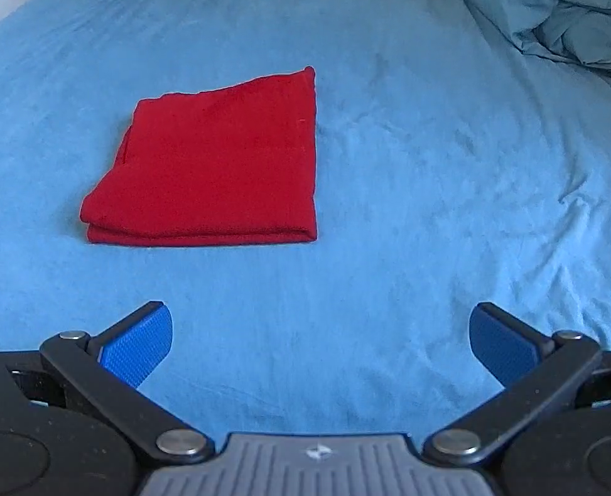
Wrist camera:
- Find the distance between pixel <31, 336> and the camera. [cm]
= 37.0
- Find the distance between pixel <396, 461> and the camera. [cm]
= 5.8
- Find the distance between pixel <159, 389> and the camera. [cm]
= 33.3
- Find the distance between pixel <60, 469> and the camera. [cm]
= 5.2
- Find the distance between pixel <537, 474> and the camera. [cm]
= 5.1
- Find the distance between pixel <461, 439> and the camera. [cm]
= 6.0
